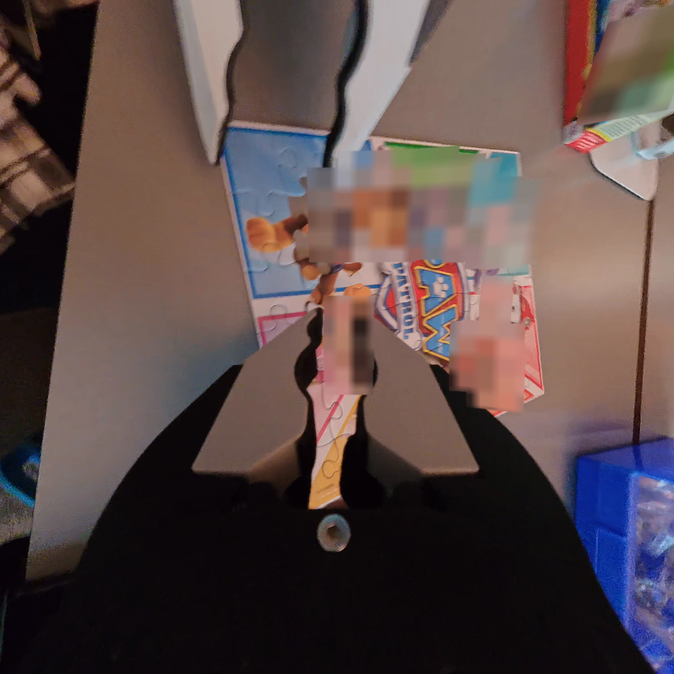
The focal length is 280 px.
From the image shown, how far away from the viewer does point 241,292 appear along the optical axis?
161mm

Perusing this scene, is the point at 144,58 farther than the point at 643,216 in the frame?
No

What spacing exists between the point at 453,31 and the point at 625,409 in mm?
459

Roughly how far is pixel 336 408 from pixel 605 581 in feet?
1.084

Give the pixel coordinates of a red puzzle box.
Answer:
[580,62]

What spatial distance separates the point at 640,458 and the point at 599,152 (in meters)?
0.341

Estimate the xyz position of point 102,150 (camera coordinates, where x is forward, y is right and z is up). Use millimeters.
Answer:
(132, -110, 87)

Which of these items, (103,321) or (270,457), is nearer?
(270,457)

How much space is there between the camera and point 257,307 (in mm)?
165

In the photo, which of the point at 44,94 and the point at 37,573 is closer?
the point at 37,573

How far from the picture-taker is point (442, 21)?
0.723ft

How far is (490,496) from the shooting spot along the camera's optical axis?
0.193 feet

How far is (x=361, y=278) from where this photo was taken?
194mm

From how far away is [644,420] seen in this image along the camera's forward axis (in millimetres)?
390

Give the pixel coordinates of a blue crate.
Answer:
(620,529)

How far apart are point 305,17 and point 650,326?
0.539 m

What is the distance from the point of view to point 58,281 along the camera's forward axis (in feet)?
0.753

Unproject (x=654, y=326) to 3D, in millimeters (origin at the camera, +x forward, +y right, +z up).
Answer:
(400, 448, 15)

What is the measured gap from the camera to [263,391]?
0.083 m
